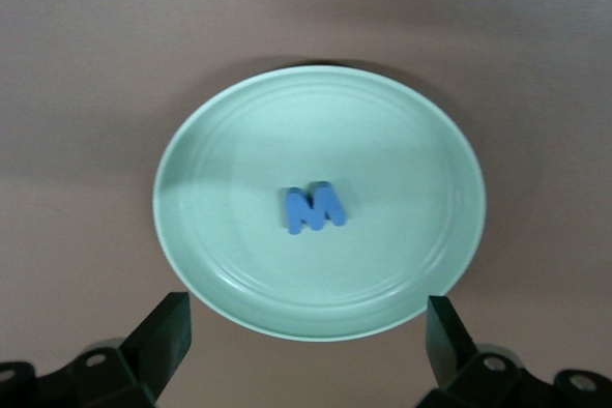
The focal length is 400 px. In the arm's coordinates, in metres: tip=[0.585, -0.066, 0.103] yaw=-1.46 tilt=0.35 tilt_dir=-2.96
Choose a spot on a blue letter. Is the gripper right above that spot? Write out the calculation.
Blue letter: pixel (325, 206)
Spot straight below the gripper: (313, 196)
Gap right in the picture ≈ 0.007 m
Gap up in the picture ≈ -0.007 m
Picture right, in the arm's axes = (cos(yaw), sin(yaw)) = (cos(-1.46), sin(-1.46)) = (0.111, -0.994)
Picture up, in the arm's axes = (-sin(yaw), cos(yaw)) = (0.994, 0.111)
Move = gap right × picture right + gap up × picture up = 0.007 × (0.111, -0.994) + (-0.007) × (0.994, 0.111) = (-0.006, -0.008) m
Target = tip + move = (0.585, -0.066) + (-0.006, -0.008) = (0.579, -0.074) m
Length of the move = √((-0.006)² + (-0.008)²) = 0.010 m
Lined up (within 0.02 m)? 0.010 < 0.02, so yes
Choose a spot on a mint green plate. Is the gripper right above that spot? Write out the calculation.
Mint green plate: pixel (300, 125)
Spot straight below the gripper: (313, 196)
Gap right in the picture ≈ -0.006 m
Gap up in the picture ≈ 0.045 m
Picture right, in the arm's axes = (cos(yaw), sin(yaw)) = (cos(-1.46), sin(-1.46)) = (0.111, -0.994)
Picture up, in the arm's axes = (-sin(yaw), cos(yaw)) = (0.994, 0.111)
Move = gap right × picture right + gap up × picture up = -0.006 × (0.111, -0.994) + 0.045 × (0.994, 0.111) = (0.044, 0.011) m
Target = tip + move = (0.585, -0.066) + (0.044, 0.011) = (0.629, -0.055) m
Length of the move = √(0.044² + 0.011²) = 0.045 m
Lined up (within 0.02 m)? 0.045 ≥ 0.02, so no
